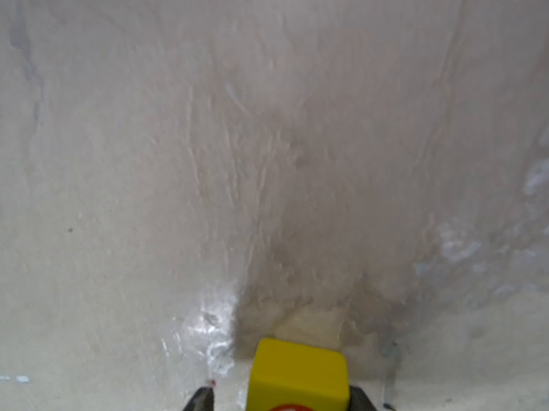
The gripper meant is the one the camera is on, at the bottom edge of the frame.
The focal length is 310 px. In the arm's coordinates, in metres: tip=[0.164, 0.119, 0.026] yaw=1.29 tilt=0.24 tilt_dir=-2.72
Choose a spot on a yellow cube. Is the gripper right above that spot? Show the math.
Yellow cube: at (298, 400)
Spot straight below the gripper: (276, 410)
Offset right in the picture: about 0.007 m
Offset up in the picture: about 0.008 m
Picture right, in the arm's axes = (cos(yaw), sin(yaw)) = (cos(1.29), sin(1.29)) = (0.277, 0.961)
Picture up, in the arm's axes = (-sin(yaw), cos(yaw)) = (-0.961, 0.277)
Move = offset right * picture right + offset up * picture up = 0.007 * (0.277, 0.961) + 0.008 * (-0.961, 0.277) = (-0.006, 0.009) m
New position = tip + move = (0.164, 0.119) + (-0.006, 0.009) = (0.158, 0.128) m
Length of the move = sqrt((-0.006)^2 + 0.009^2) = 0.011 m
Lined up (within 0.02 m)? 0.011 < 0.02, so yes
